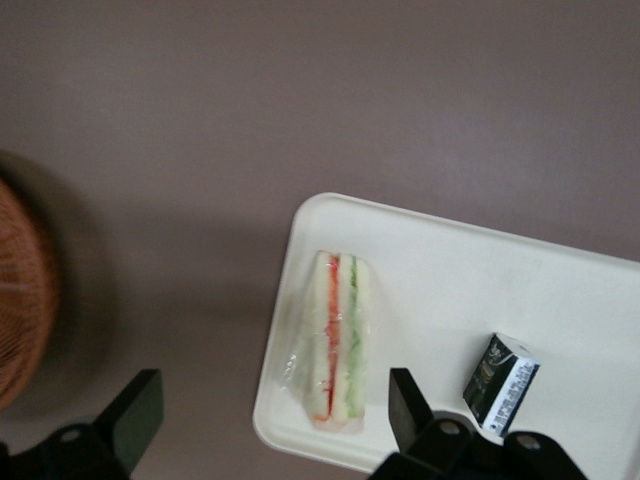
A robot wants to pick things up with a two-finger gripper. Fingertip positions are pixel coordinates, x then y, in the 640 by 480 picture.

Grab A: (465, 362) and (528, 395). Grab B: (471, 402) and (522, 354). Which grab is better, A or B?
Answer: A

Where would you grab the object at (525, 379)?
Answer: [[458, 362], [537, 390]]

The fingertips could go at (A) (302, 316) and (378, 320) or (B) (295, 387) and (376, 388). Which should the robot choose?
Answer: B

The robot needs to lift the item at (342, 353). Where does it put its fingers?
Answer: [[298, 381], [374, 388]]

